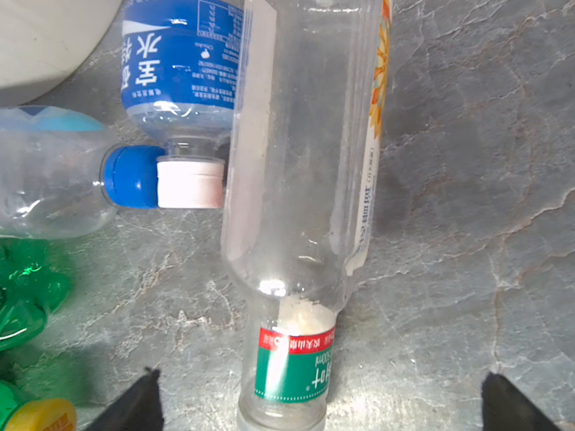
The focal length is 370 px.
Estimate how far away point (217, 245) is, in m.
0.22
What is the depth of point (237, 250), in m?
0.15
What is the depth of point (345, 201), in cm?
14.4
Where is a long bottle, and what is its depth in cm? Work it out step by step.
Location: (301, 123)
Edge pixels: (226, 195), (372, 211)
Size in pixels = √((372 − 226)² + (211 − 195)²) = 147 px
True size ≈ 6.0 cm
Depth = focal length × true size / size in pixels = 370 × 6.0 / 147 = 15.1 cm
